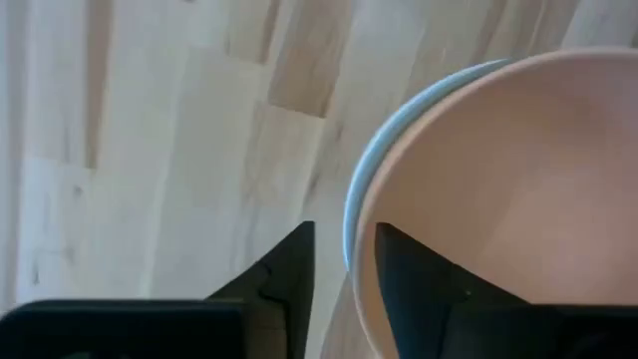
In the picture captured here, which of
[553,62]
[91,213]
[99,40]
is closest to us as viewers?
[553,62]

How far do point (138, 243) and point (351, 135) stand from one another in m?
0.17

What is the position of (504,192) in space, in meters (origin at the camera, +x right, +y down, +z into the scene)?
(0.079, 0.005, 0.138)

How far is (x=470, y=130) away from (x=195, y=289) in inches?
8.29

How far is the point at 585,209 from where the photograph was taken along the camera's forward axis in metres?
0.14

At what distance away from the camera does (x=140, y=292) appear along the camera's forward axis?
0.762 feet

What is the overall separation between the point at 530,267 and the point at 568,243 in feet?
0.06

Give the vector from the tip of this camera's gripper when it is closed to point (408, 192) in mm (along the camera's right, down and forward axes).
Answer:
(24, -15, 16)

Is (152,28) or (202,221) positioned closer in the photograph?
(152,28)

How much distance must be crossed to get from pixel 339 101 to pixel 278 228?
9.6cm

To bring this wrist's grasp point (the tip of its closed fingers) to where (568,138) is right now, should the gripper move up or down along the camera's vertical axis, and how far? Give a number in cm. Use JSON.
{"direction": "up", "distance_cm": 3.7}

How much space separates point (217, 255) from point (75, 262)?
99 millimetres

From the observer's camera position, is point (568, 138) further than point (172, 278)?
No

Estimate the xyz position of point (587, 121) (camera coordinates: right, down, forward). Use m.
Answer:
(0.102, -0.023, 0.122)

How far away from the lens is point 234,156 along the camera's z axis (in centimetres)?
21.2

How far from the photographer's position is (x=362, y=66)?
203 millimetres

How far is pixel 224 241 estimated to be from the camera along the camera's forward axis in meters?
0.23

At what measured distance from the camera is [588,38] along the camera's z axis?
20.8 cm

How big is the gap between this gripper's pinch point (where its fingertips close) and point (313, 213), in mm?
118

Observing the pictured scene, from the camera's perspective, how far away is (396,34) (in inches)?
7.87

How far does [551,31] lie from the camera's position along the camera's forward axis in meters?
0.21

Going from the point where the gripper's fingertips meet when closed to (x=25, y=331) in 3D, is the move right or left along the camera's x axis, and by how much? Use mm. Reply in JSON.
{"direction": "left", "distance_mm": 42}

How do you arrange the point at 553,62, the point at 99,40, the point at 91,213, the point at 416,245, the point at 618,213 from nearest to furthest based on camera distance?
1. the point at 416,245
2. the point at 553,62
3. the point at 618,213
4. the point at 99,40
5. the point at 91,213

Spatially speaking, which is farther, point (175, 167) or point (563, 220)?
point (175, 167)

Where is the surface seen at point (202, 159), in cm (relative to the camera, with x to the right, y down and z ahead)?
(-7.7, -1.5, 21.1)

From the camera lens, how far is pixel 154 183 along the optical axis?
0.699 feet

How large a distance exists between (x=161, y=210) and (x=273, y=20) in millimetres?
143
